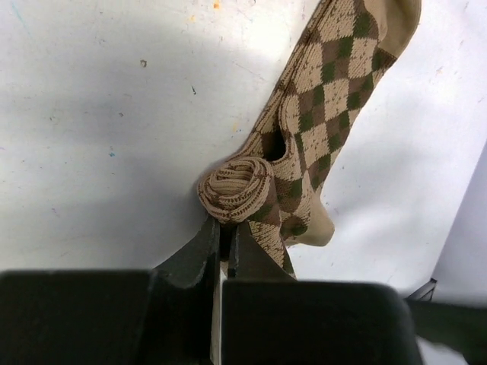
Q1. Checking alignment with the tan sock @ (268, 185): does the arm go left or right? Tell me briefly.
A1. Right.

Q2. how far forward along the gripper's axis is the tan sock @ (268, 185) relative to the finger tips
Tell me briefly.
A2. 1.1 cm or so.

